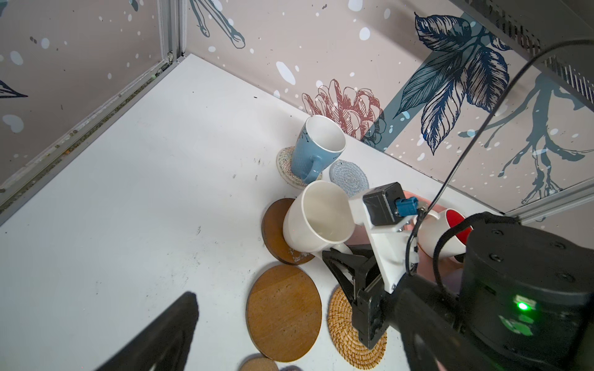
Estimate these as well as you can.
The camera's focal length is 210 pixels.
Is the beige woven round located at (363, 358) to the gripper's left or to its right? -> right
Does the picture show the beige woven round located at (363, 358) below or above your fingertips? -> below
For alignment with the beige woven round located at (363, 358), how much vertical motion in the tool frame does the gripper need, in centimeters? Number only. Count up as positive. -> -26.0
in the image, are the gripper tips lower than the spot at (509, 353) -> no
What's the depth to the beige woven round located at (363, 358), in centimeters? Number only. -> 29.9
